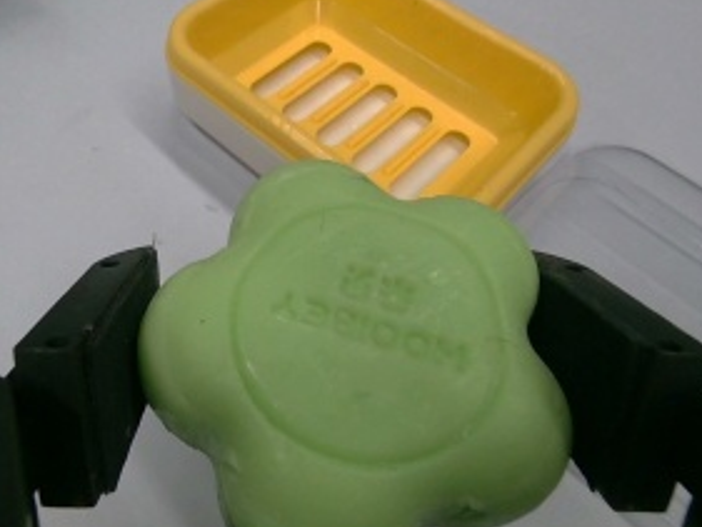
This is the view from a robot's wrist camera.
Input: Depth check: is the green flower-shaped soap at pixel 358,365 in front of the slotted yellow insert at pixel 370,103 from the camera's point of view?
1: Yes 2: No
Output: 1
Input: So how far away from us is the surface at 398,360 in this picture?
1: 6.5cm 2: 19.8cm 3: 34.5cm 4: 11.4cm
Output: 1
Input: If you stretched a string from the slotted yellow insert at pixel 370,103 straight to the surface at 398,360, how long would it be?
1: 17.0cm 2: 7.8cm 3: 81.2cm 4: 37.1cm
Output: 1
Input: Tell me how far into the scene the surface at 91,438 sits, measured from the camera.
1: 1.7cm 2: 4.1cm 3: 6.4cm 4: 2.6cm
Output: 3
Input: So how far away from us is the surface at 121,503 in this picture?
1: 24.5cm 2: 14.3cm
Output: 2
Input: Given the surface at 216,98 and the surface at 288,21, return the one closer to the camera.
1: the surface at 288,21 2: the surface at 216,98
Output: 2
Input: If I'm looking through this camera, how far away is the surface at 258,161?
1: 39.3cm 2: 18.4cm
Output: 2
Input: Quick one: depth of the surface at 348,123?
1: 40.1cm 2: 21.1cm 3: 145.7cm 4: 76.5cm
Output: 2
